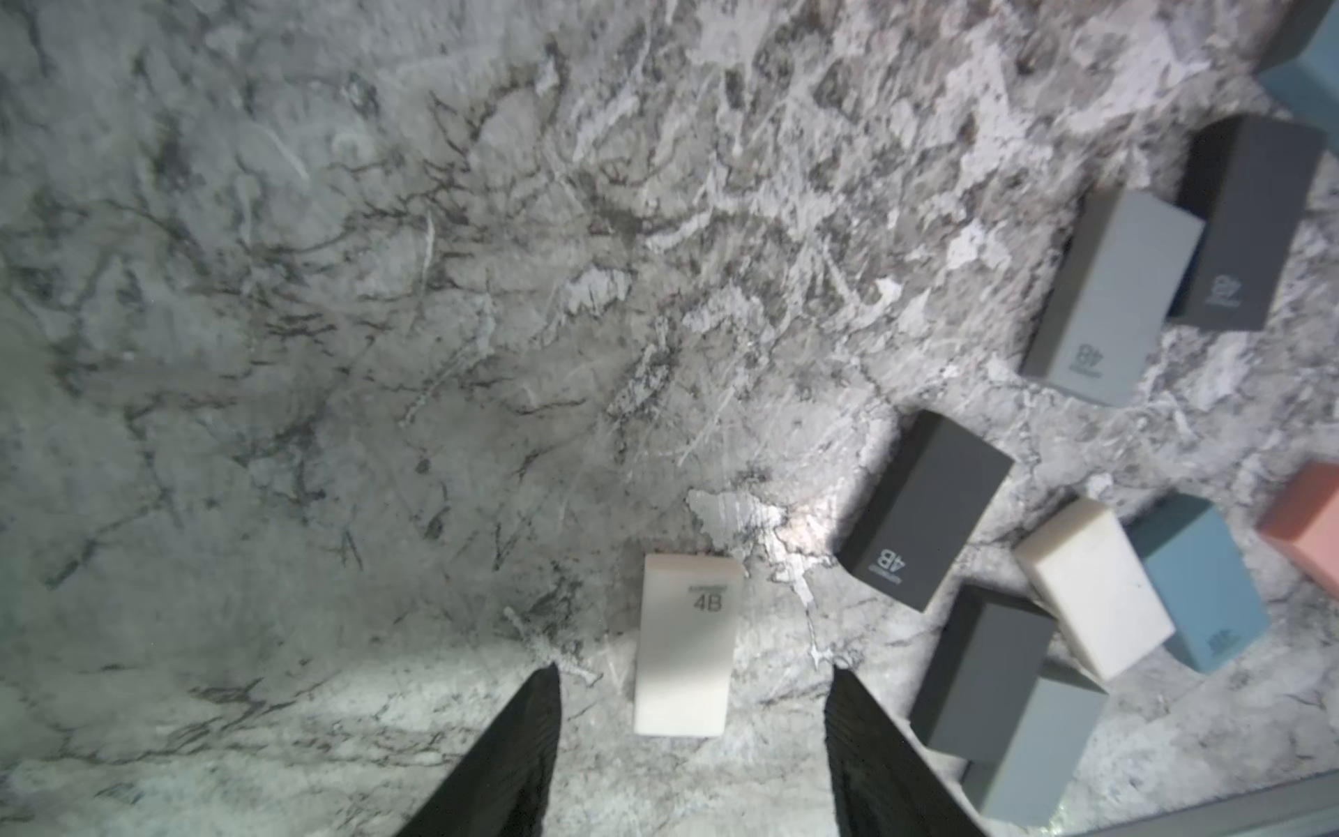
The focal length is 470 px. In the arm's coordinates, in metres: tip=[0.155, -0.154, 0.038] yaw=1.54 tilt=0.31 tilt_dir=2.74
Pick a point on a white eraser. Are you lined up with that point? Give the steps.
White eraser: at (685, 645)
Spot straight below the gripper: (674, 626)
Offset right in the picture ≈ 0.002 m
Offset up in the picture ≈ -0.005 m
Picture right, in the arm's axes = (cos(yaw), sin(yaw)) = (cos(1.54), sin(1.54)) = (0.031, 1.000)
Picture up, in the arm's axes = (-sin(yaw), cos(yaw)) = (-1.000, 0.031)
Move = offset right × picture right + offset up × picture up = 0.002 × (0.031, 1.000) + (-0.005) × (-1.000, 0.031) = (0.005, 0.002) m
Target = tip + move = (0.155, -0.154) + (0.005, 0.002) = (0.160, -0.152) m
Length of the move = √(0.005² + 0.002²) = 0.005 m
Lined up (within 0.02 m)? 0.005 < 0.02, so yes
